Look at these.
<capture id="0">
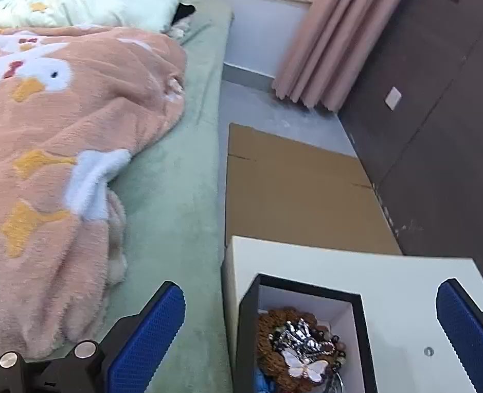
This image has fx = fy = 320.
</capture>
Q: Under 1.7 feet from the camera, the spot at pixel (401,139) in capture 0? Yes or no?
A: no
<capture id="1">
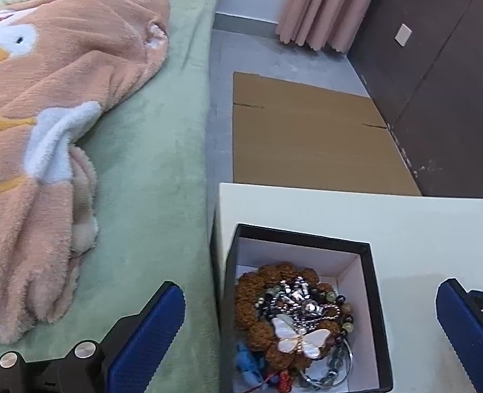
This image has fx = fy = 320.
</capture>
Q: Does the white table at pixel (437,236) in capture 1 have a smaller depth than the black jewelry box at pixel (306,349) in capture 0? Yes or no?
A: no
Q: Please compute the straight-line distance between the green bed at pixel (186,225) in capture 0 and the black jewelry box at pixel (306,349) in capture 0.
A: 0.6 feet
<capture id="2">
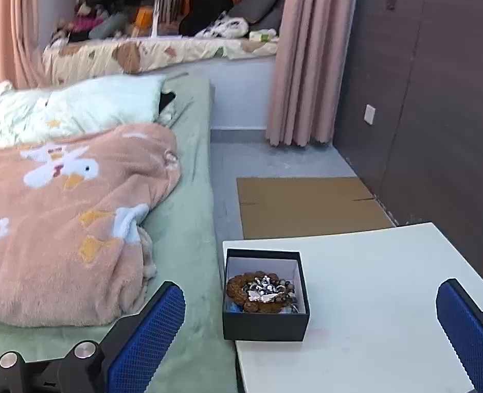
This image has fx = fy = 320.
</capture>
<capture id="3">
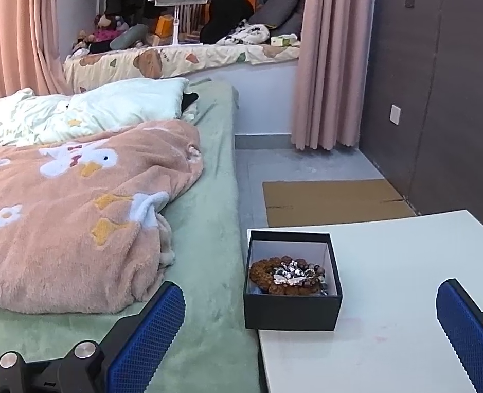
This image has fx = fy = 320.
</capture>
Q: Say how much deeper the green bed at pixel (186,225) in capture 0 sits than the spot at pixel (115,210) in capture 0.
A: 0.2 feet
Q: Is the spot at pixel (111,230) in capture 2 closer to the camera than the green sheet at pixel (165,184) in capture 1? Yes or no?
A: no
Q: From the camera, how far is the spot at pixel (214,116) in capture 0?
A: 1.9 feet
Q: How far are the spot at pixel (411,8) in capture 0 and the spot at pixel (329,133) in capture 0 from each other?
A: 2.8 feet
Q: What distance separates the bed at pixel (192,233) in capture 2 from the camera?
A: 1.9 feet
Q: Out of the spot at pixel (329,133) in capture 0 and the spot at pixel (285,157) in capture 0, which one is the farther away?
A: the spot at pixel (329,133) in capture 0
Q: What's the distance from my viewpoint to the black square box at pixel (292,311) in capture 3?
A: 1.1 feet
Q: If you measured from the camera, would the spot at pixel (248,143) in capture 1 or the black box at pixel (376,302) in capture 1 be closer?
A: the black box at pixel (376,302) in capture 1
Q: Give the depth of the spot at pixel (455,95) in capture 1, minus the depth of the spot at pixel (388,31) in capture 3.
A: -1.9 feet
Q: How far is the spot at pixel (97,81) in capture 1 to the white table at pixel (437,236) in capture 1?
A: 1.5 feet
